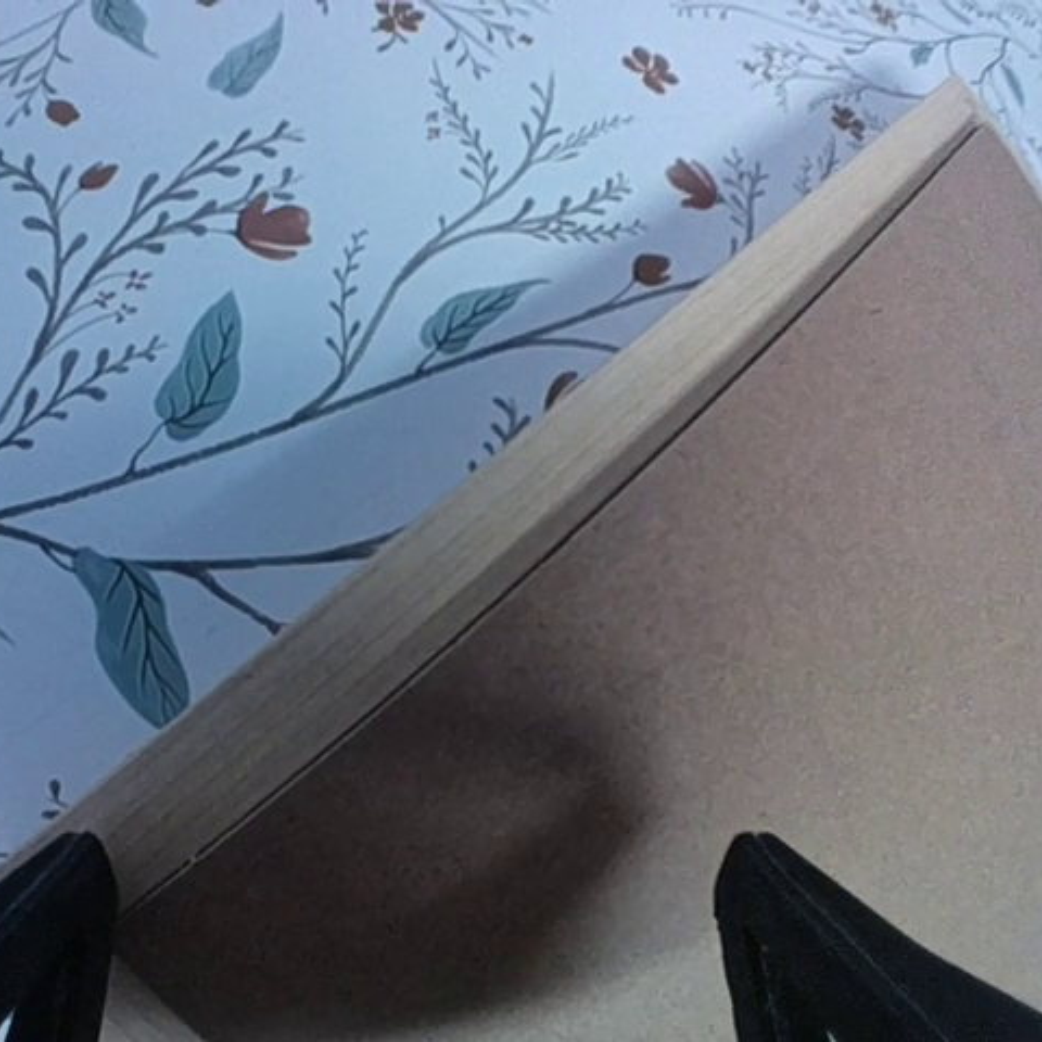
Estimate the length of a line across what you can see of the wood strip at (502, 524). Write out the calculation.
True span ≈ 1.7 cm
Edges: (467, 482), (535, 564)
Apparent span = √((535 - 467)² + (564 - 482)²) = 107 px
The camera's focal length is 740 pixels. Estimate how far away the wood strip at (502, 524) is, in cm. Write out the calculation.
Distance from the camera = focal length · true span / apparent span = 740 · 1.7 / 107 = 11.8 cm
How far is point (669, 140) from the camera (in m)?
0.169
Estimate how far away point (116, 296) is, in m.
0.138
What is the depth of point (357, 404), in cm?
14.2
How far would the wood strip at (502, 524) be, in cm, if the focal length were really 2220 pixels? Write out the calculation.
Distance from the camera = focal length · true span / apparent span = 2220 · 1.7 / 107 = 35.3 cm
